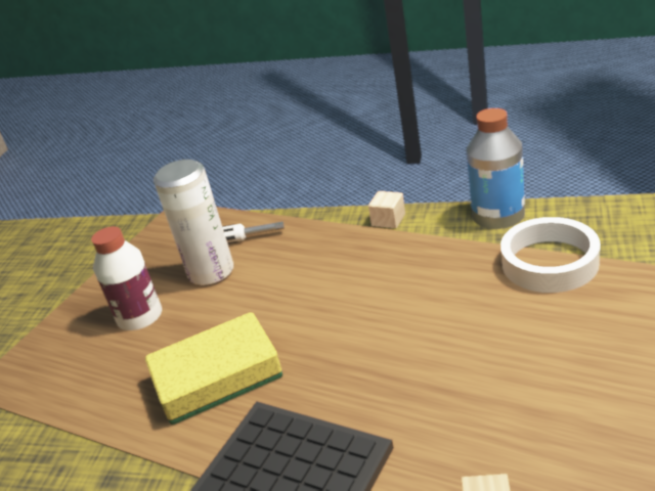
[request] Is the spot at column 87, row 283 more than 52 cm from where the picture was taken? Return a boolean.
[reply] true
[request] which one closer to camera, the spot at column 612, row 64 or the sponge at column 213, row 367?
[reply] the sponge at column 213, row 367
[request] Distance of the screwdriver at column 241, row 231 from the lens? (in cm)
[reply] 89.4 cm
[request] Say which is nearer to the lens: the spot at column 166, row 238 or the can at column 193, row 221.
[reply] the can at column 193, row 221
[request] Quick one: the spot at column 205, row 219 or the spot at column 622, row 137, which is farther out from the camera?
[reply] the spot at column 622, row 137
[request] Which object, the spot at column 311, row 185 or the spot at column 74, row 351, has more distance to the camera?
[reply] the spot at column 311, row 185
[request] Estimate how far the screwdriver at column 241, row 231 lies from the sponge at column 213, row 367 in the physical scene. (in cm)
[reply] 24.2 cm
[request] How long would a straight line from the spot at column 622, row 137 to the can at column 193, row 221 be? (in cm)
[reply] 186.1 cm
